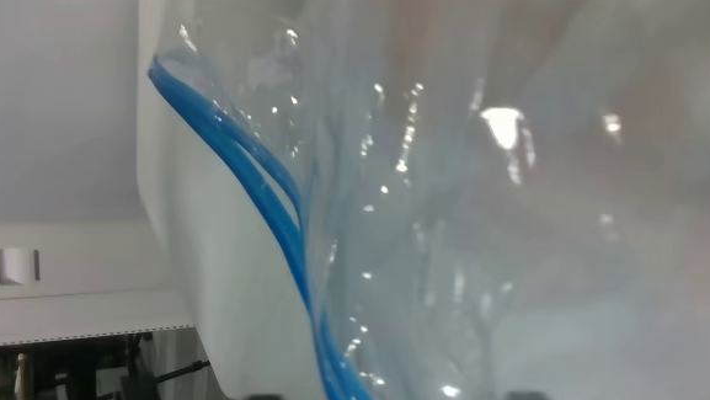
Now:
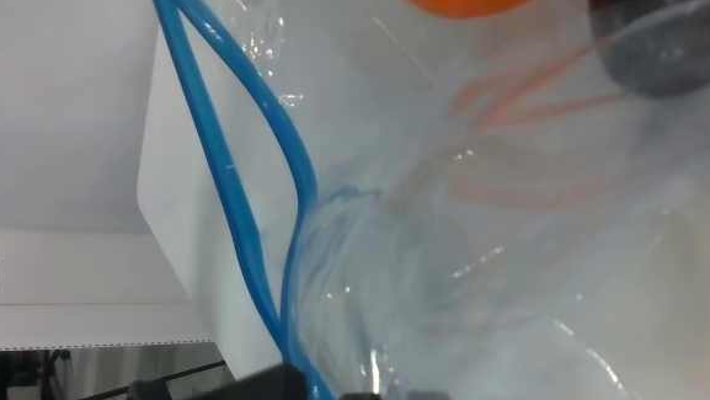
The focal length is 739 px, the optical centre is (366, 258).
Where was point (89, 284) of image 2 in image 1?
[129, 272]
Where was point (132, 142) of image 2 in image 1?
[131, 127]
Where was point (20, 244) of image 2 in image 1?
[58, 236]
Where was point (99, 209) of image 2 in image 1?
[108, 199]
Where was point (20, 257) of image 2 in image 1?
[59, 249]
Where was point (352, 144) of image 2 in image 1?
[284, 115]
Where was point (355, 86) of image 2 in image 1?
[282, 50]
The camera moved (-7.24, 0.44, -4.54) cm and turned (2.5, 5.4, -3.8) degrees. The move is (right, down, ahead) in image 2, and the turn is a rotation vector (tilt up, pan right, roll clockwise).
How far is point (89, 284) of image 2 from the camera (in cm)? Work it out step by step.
Same point in image 1: (129, 272)
Lens distortion: small
Without the rotation = (129, 272) rotated by (-2.5, -5.4, 3.8) degrees = (48, 287)
Shift in x = 48 - 89 = -41 px
Pixels from centre = 48 - 366 = -318 px
Depth = (focal length * move right - pixels from centre * move ahead) / shift = (739 * (-7.24) - (-318) * (-4.54)) / (-41) = (-5350.36 - 1443.72) / (-41) = -6794.08 / (-41) = 165.7 cm
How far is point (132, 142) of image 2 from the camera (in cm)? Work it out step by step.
Same point in image 1: (131, 127)
Lens distortion: small
Without the rotation = (131, 127) rotated by (-2.5, -5.4, 3.8) degrees = (62, 138)
Shift in x = 62 - 132 = -70 px
Pixels from centre = 62 - 366 = -304 px
Depth = (focal length * move right - pixels from centre * move ahead) / shift = (739 * (-7.24) - (-304) * (-4.54)) / (-70) = (-5350.36 - 1380.16) / (-70) = -6730.52 / (-70) = 96.2 cm
